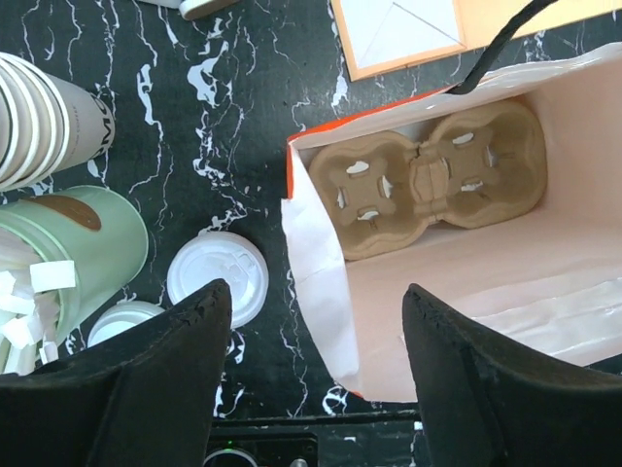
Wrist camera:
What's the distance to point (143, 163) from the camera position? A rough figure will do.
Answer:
16 inches
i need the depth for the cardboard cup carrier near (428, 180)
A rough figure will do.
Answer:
15 inches
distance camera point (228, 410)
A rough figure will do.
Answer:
18 inches
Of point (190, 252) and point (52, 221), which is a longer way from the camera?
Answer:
point (190, 252)
